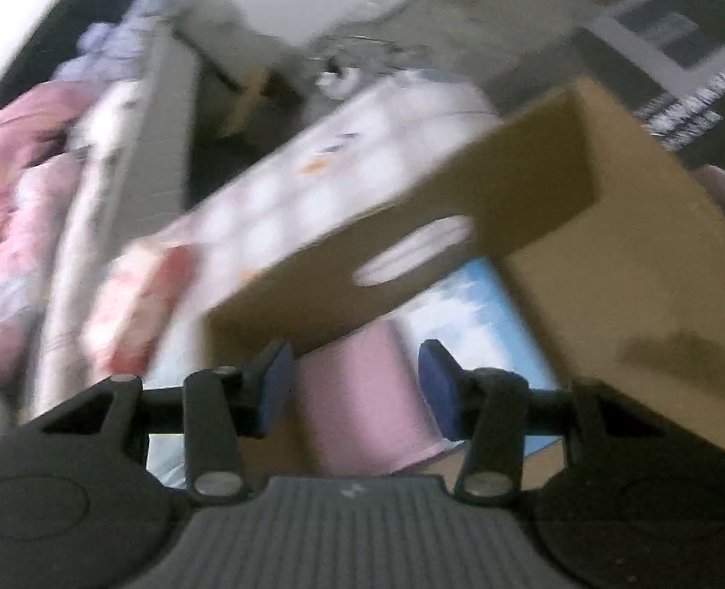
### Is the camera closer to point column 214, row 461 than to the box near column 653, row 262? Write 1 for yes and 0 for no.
1

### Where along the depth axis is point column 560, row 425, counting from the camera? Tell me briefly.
Estimated at 8.2cm.

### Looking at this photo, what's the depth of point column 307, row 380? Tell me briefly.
That's 32.0cm.

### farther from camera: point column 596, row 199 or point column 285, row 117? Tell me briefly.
That's point column 285, row 117.

